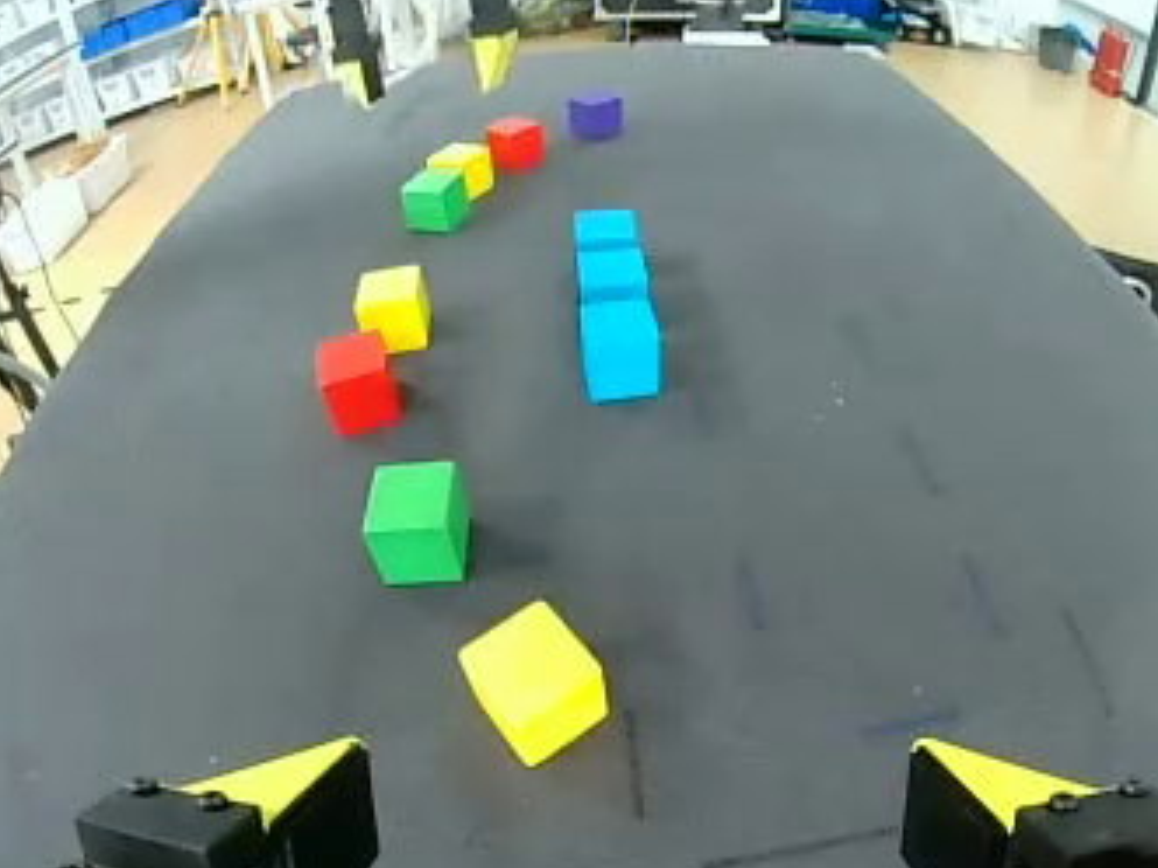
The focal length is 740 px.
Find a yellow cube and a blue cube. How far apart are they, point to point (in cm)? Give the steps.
Yellow cube: pixel (530, 673), depth ≈ 19.3 cm
Blue cube: pixel (617, 327), depth ≈ 29.9 cm
Difference across the image ≈ 11.8 cm
Depth difference = 29.9 − 19.3 = 10.6 cm
Distance = √(difference across the image² + depth difference²) = √(11.8² + 10.6²) = 15.9 cm
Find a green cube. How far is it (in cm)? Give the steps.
Location: (414, 509)
Edges: (416, 463), (416, 582)
Apparent size = 582 − 463 = 119 px
Actual size ≈ 4.1 cm
Distance = focal length × actual size / apparent size = 740 × 4.1 / 119 = 25.5 cm
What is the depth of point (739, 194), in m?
0.448
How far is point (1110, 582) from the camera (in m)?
0.246
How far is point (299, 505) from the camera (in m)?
0.273
